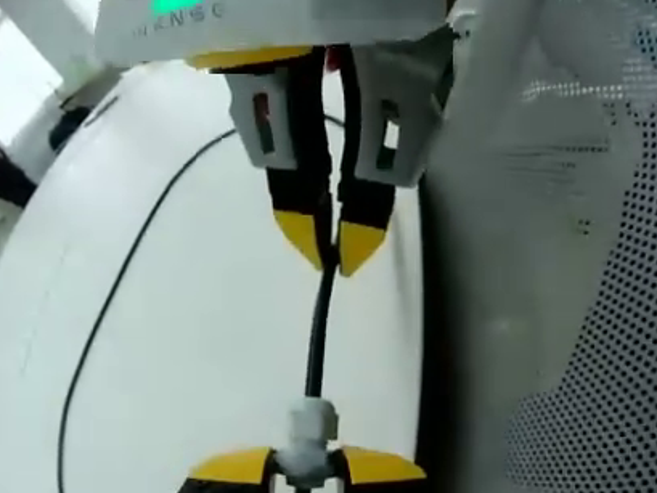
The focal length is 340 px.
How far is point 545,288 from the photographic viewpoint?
20.6 cm

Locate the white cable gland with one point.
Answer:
(310, 432)

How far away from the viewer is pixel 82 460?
0.760 feet

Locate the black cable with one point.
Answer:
[317,338]

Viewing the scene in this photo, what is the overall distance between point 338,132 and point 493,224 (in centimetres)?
19.7

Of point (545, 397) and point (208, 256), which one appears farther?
point (208, 256)

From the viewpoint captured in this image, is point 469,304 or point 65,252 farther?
point 65,252

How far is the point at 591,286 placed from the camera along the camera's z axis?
19.3 centimetres

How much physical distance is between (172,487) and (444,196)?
12.92 inches

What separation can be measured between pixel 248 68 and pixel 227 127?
0.393m

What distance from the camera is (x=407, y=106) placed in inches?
3.92

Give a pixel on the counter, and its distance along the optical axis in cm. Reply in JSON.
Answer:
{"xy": [211, 366], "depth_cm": 25.1}

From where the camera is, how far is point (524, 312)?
20.3 cm

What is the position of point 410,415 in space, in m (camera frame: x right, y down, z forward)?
(0.053, 0.103, 0.188)

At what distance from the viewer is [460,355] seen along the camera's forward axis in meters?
0.205

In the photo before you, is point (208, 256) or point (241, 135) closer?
point (241, 135)

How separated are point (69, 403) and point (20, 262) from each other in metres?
0.547

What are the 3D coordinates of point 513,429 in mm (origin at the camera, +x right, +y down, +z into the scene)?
(116, 106, 163)

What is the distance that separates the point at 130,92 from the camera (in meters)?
0.910

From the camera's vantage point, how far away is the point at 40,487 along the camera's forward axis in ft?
0.729
